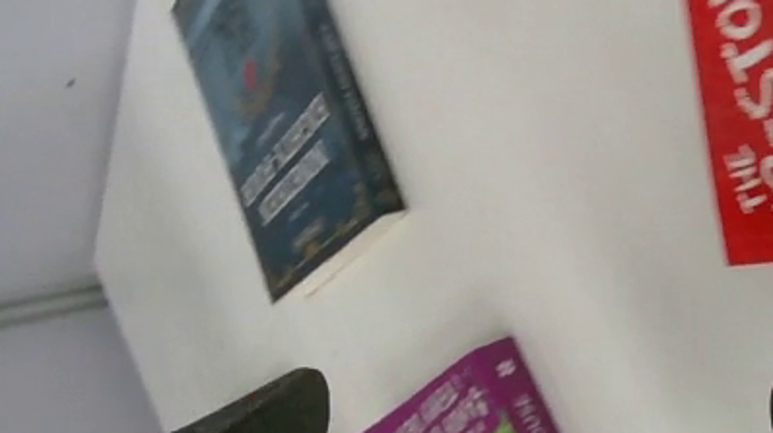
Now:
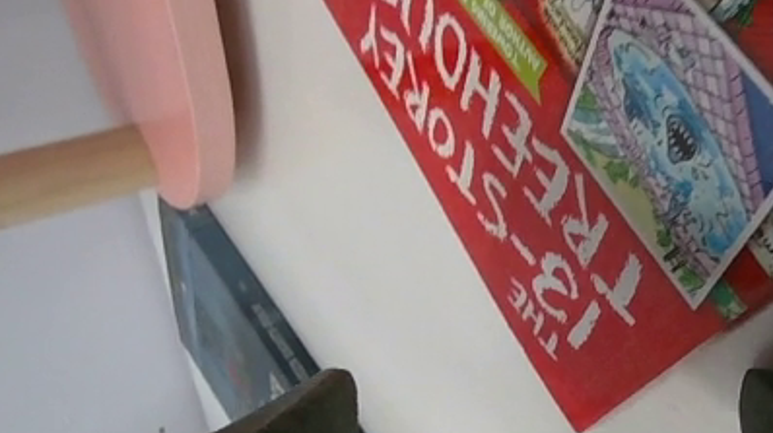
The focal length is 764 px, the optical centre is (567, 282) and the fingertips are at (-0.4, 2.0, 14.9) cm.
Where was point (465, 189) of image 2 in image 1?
[737, 68]
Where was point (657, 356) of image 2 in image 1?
out of view
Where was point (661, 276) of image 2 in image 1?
out of view
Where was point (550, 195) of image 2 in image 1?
out of view
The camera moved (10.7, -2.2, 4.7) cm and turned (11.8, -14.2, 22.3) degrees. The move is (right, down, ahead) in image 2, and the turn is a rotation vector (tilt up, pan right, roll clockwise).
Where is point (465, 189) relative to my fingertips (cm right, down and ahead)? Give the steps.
Same point in image 1: (737, 68)
Lens distortion: small
Corrected for the turn = (737, 68) rotated by (-11.8, 14.2, -22.3) degrees = (864, 131)
Shift in x = 864 - 465 = 399 px
Pixels from centre = 864 - 567 = 297 px
Depth = (focal length × move right - pixels from centre × move ahead) / shift = (764 × 10.7 - 297 × 4.7) / 399 = (8174.8 - 1395.9) / 399 = 6778.9 / 399 = 17.0 cm
Right of the camera = (x - centre x) × depth / focal length = (465 - 567) × 17.0 / 764 = -2.3 cm
Down from the camera = (y - centre y) × depth / focal length = (189 - 282) × 17.0 / 764 = -2.1 cm
From the fingertips = (right, down, depth) - fingertips = (-2.3, -2.1, 17.0) - (-0.4, 2.0, 14.9) = (-1.9, -4.1, 2.1) cm
Between the fingers? no
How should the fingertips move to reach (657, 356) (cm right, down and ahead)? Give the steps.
Same point in image 1: out of view, so can't triangulate
Estimated depth ≈ 13.0 cm
Right of the camera = (x - centre x) × depth / focal length = (657 - 567) × 13.0 / 764 = 1.5 cm
Down from the camera = (y - centre y) × depth / focal length = (356 - 282) × 13.0 / 764 = 1.3 cm
From the fingertips = (right, down, depth) - fingertips = (1.5, 1.3, 13.0) - (-0.4, 2.0, 14.9) = (1.9, -0.7, -1.9) cm
Between the fingers? no
